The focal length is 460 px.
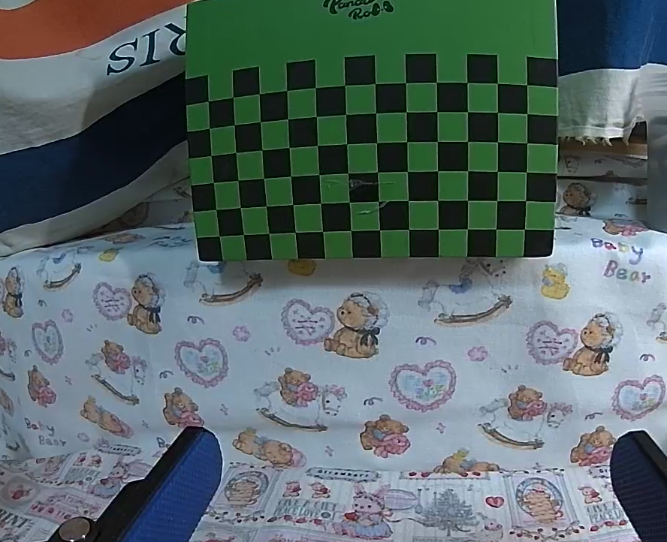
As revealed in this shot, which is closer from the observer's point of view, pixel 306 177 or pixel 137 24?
pixel 306 177

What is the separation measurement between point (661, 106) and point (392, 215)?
186mm

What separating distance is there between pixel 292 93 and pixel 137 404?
0.737 ft

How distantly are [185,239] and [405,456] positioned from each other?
187 millimetres

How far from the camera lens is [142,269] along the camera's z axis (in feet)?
0.863

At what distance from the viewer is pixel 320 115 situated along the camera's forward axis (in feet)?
0.642

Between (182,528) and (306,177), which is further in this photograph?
(306,177)

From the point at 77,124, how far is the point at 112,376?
0.167 meters

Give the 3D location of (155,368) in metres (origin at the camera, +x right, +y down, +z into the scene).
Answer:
(-0.116, 0.060, 0.277)

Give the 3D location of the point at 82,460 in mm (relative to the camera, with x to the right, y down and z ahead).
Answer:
(-194, 135, 288)

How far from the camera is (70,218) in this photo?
31.2cm

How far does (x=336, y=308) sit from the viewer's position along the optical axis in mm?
242

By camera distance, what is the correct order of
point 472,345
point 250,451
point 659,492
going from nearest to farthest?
point 659,492, point 472,345, point 250,451

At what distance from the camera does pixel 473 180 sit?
19.2 cm

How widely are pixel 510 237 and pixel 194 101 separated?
16.2 centimetres

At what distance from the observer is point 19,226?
0.982 ft

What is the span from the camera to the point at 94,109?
0.256 m

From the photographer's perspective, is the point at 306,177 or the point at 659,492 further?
the point at 306,177

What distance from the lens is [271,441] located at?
0.273 metres

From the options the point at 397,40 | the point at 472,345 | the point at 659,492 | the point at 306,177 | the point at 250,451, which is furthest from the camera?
the point at 250,451

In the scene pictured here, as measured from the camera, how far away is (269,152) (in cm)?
20.5

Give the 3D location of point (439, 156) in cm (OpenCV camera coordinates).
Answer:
(4.4, -5.0, 19.1)

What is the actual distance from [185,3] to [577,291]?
296mm
